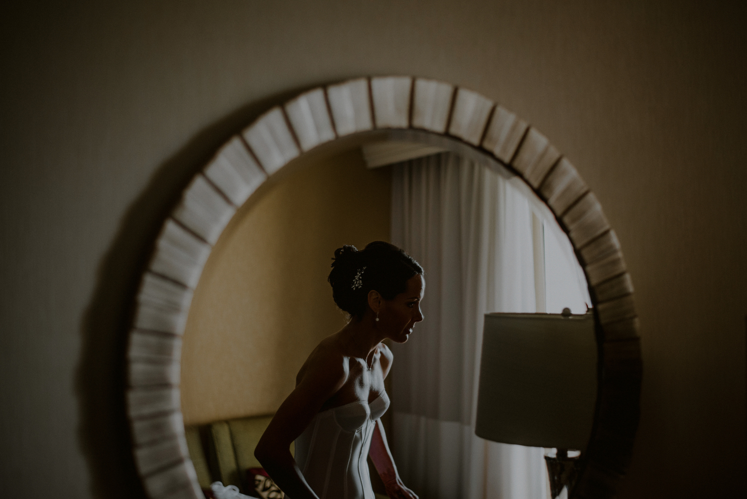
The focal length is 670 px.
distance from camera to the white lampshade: 153 centimetres
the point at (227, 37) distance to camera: 135 centimetres
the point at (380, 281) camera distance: 139 centimetres
